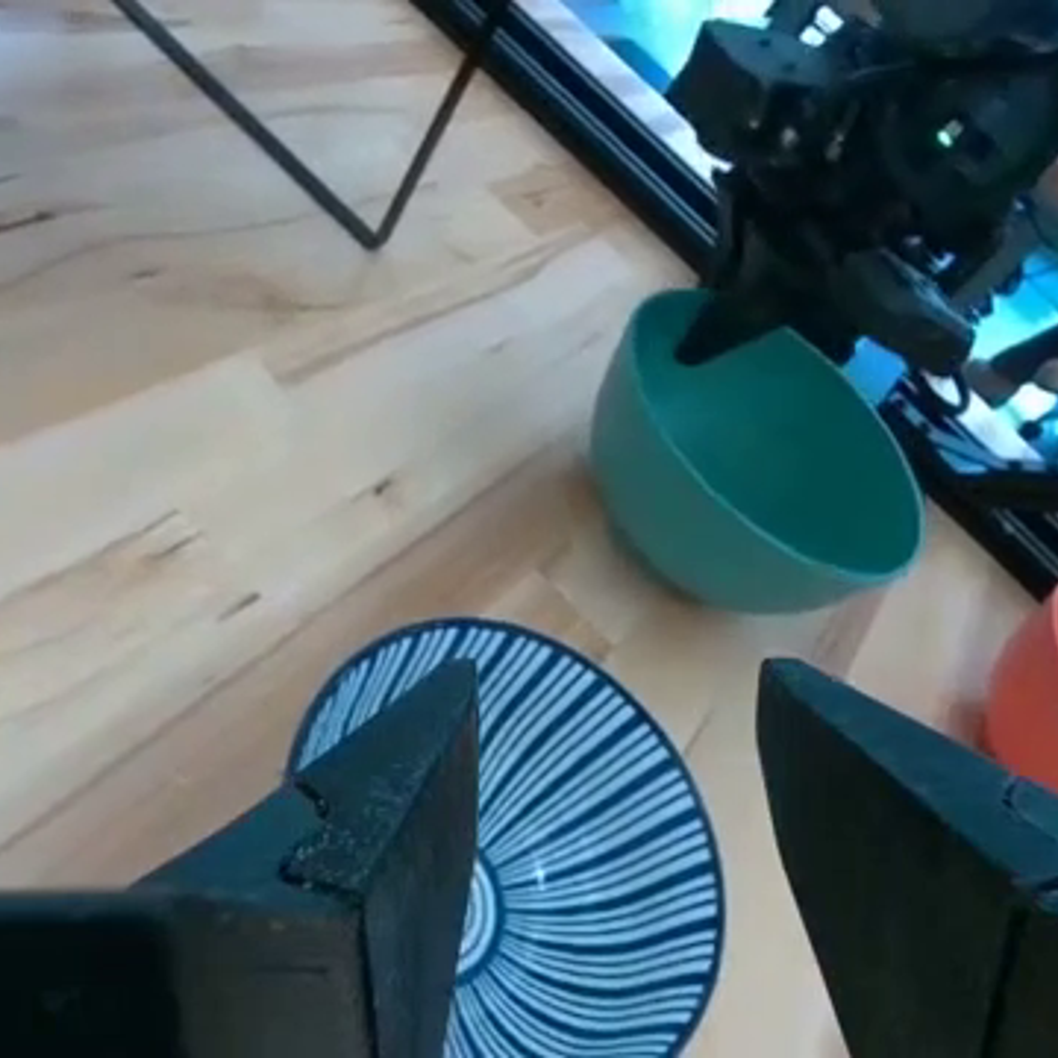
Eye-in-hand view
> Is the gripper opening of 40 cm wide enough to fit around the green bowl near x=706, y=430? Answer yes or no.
yes
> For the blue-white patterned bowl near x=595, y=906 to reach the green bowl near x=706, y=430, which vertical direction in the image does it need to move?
up
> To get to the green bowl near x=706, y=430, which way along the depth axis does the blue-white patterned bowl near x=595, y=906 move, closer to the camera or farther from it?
farther
